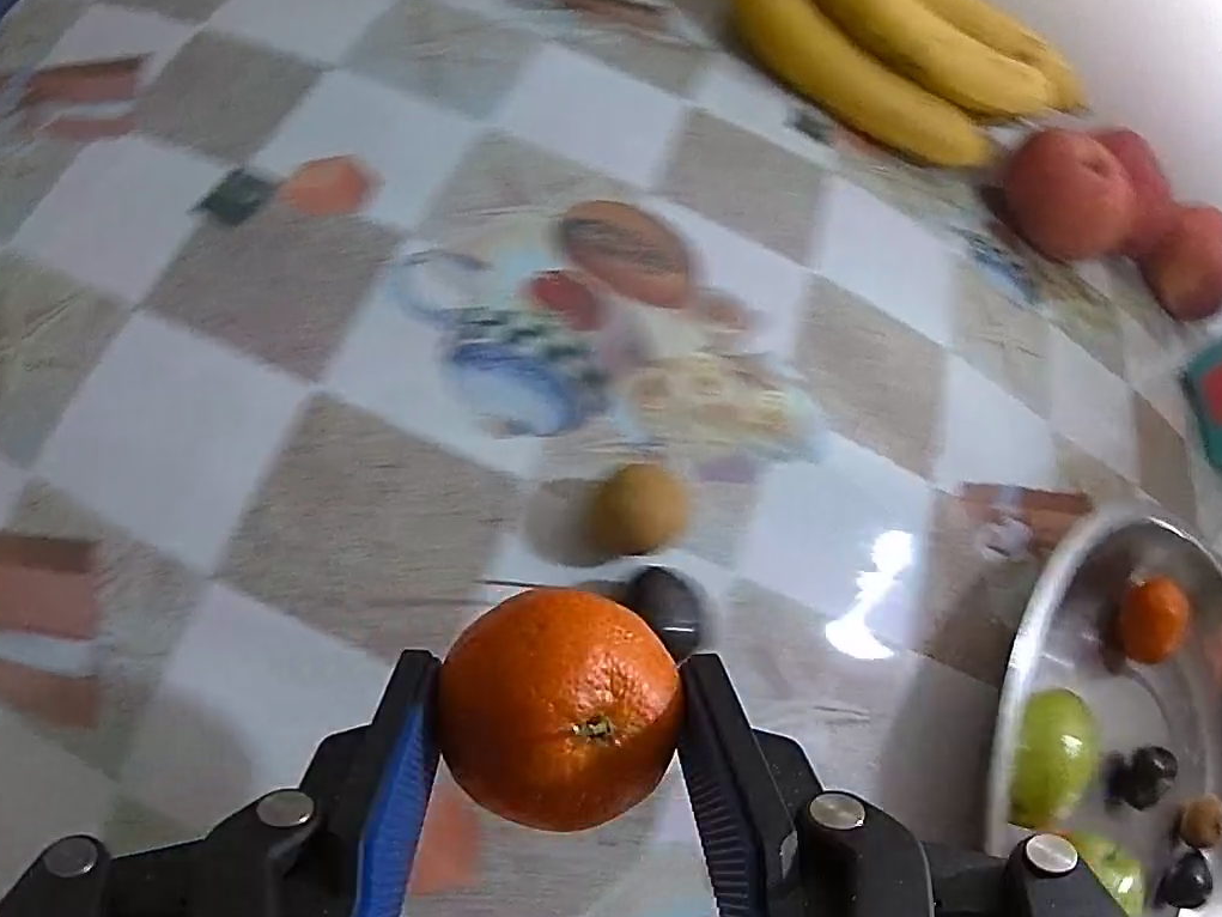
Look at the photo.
The tray near 1037,629 is the destination. Which way should the brown fruit near 638,509 be pushed: left or right?
=> right
Which direction, right or left, gets the dark cherry-like fruit near 672,605 over to the tray near 1037,629?
=> right
With an aperture of 5cm, is the gripper too narrow for the brown fruit near 638,509?
=> no
